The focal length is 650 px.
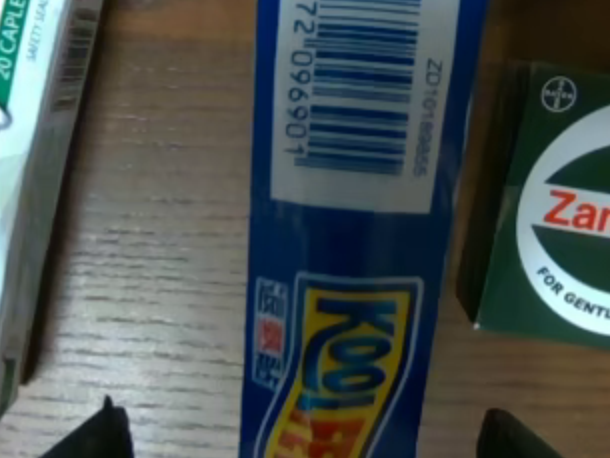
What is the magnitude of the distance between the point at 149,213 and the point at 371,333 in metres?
0.12

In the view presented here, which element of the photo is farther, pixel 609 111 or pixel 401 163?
pixel 609 111

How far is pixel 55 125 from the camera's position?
0.519ft

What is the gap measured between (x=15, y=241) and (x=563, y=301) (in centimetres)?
13.2

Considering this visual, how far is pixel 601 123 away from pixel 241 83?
88 millimetres

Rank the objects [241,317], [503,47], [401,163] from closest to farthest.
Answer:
[401,163], [503,47], [241,317]

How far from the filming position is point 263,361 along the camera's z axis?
2.98 inches

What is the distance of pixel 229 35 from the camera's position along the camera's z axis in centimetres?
16.7

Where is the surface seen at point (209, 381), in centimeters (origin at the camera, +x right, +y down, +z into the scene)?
(-2.8, 4.4, 19.0)

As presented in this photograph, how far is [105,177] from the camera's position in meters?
0.18

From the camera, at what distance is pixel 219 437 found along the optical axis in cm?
19.5

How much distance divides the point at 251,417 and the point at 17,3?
0.11 metres

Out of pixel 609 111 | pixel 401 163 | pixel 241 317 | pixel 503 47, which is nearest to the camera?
pixel 401 163

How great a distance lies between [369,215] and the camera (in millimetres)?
69

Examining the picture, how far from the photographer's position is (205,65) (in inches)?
6.67

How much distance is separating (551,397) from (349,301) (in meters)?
0.14

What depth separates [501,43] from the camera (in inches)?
6.44

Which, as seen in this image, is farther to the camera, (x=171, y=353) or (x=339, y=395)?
(x=171, y=353)

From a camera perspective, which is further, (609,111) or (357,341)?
(609,111)

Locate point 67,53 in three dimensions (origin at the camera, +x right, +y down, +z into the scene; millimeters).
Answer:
(-56, -41, 151)

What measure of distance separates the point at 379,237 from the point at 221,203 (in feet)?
0.37

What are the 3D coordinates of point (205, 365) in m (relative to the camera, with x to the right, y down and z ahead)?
(-0.029, 0.040, 0.189)

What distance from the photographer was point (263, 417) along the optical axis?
0.08 meters
